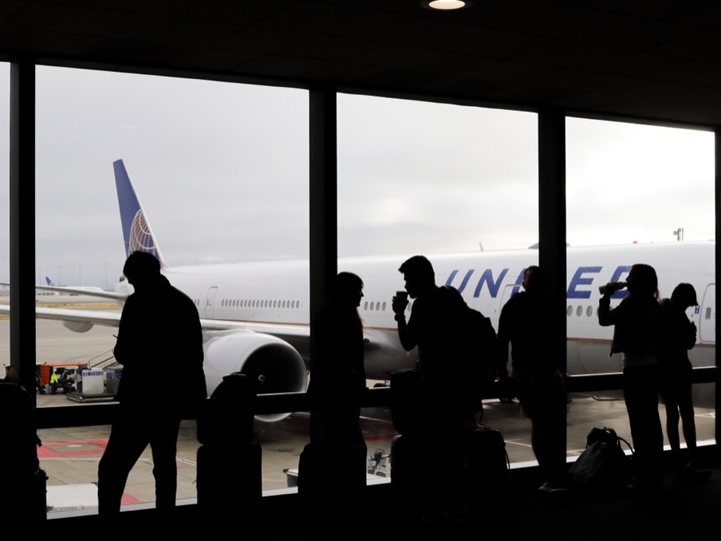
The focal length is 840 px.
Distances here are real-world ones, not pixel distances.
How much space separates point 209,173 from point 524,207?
9.22 ft

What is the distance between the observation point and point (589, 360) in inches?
334

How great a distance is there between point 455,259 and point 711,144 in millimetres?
4601

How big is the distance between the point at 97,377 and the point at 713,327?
223 inches

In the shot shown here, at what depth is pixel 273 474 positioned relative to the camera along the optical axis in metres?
7.96

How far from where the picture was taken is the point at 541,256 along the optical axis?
560 centimetres

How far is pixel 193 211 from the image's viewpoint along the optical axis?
7177 millimetres

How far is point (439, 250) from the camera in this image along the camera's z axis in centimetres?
1104

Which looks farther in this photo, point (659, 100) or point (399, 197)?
point (399, 197)

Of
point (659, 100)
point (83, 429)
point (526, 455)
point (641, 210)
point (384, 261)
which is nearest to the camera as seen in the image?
point (83, 429)

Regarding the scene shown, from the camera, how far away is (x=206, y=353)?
7.27 m

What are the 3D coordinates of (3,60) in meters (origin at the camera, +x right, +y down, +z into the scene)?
(-1.73, -1.02, 4.03)

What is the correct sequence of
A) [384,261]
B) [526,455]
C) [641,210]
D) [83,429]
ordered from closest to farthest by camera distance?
[83,429] → [641,210] → [526,455] → [384,261]

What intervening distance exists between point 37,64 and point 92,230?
2210 millimetres

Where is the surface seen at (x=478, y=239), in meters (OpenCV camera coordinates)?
(1.66, -0.43, 11.88)

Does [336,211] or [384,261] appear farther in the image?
[384,261]

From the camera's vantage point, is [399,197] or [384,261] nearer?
[399,197]

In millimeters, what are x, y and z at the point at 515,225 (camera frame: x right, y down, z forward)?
(1566, -455, 8582)

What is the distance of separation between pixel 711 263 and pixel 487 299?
8.12ft

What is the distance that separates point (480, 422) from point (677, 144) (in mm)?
2720

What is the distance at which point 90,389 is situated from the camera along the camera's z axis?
496 centimetres

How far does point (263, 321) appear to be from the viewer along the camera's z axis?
1213 cm

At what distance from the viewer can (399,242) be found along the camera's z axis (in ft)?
26.2
